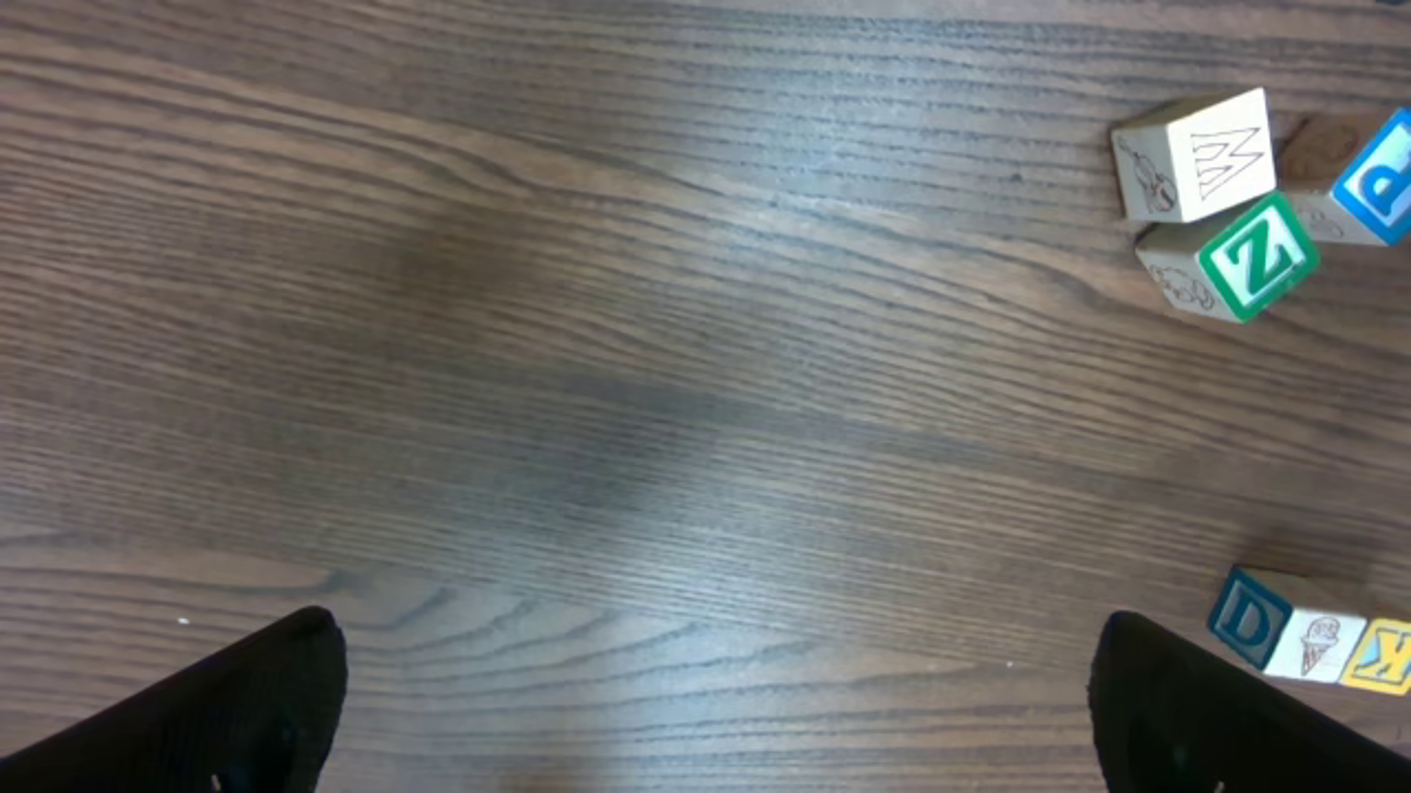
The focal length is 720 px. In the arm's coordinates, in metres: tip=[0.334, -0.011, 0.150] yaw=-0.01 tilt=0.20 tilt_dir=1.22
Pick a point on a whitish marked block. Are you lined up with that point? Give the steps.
Whitish marked block: at (1290, 626)
Going straight down, the gripper lands at: (674, 374)
Offset right in the picture ≈ 0.223 m
Offset up in the picture ≈ -0.090 m
Picture right, in the arm's axes = (cos(yaw), sin(yaw)) = (cos(-0.01), sin(-0.01)) = (1.000, -0.010)
Picture up, in the arm's axes = (-sin(yaw), cos(yaw)) = (0.010, 1.000)
Move = offset right · picture right + offset up · picture up = 0.223 · (1.000, -0.010) + (-0.090) · (0.010, 1.000) = (0.222, -0.092) m
Target = tip + move = (0.334, -0.011) + (0.222, -0.092) = (0.556, -0.103) m
Length of the move = √(0.222² + (-0.092)²) = 0.240 m
Lined up (within 0.02 m)? 0.240 ≥ 0.02, so no
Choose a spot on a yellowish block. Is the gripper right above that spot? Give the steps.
Yellowish block: at (1379, 664)
Going straight down, the gripper lands at: (674, 374)
Offset right in the picture ≈ 0.261 m
Offset up in the picture ≈ -0.106 m
Picture right, in the arm's axes = (cos(yaw), sin(yaw)) = (cos(-0.01), sin(-0.01)) = (1.000, -0.010)
Picture up, in the arm's axes = (-sin(yaw), cos(yaw)) = (0.010, 1.000)
Move = offset right · picture right + offset up · picture up = 0.261 · (1.000, -0.010) + (-0.106) · (0.010, 1.000) = (0.260, -0.109) m
Target = tip + move = (0.334, -0.011) + (0.260, -0.109) = (0.594, -0.120) m
Length of the move = √(0.260² + (-0.109)²) = 0.282 m
Lined up (within 0.02 m)? 0.282 ≥ 0.02, so no
